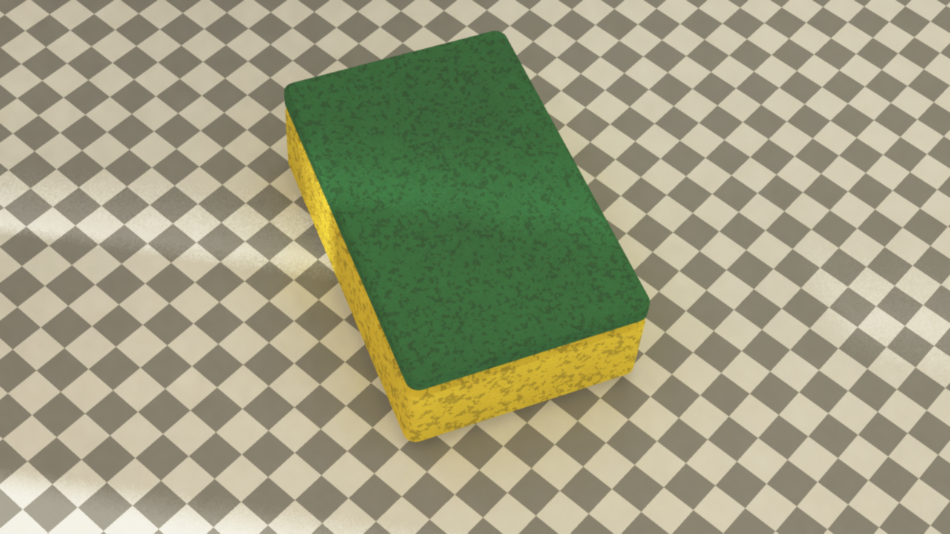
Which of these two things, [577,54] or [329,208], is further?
[577,54]

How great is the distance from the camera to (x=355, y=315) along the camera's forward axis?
0.38 meters

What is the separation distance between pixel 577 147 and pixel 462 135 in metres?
0.05

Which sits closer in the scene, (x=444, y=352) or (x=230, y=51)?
(x=444, y=352)

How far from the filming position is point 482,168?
0.37m

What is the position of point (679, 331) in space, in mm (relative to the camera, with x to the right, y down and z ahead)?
(48, 15, 384)

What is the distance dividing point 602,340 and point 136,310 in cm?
10.8

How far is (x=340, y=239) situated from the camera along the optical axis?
0.37m

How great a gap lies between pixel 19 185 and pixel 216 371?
0.239 ft

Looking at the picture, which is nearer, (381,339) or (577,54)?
(381,339)

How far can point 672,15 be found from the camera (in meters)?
0.44

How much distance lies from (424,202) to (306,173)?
0.113 ft

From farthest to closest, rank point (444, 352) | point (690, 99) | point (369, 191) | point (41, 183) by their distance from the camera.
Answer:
point (690, 99) → point (41, 183) → point (369, 191) → point (444, 352)

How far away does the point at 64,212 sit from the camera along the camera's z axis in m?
0.39

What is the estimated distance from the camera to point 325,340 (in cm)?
37.7

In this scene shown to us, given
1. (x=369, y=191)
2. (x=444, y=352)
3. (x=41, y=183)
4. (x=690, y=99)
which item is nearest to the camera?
(x=444, y=352)

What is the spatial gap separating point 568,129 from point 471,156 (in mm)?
52

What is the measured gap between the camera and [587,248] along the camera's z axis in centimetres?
36.0

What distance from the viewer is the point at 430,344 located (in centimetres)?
34.4

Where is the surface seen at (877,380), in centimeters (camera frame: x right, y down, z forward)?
(9.3, 2.6, 38.0)

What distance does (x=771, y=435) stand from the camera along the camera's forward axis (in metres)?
0.37

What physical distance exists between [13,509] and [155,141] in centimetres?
10.3

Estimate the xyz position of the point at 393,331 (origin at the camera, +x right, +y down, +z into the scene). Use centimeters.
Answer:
(-1.7, 1.4, 34.5)
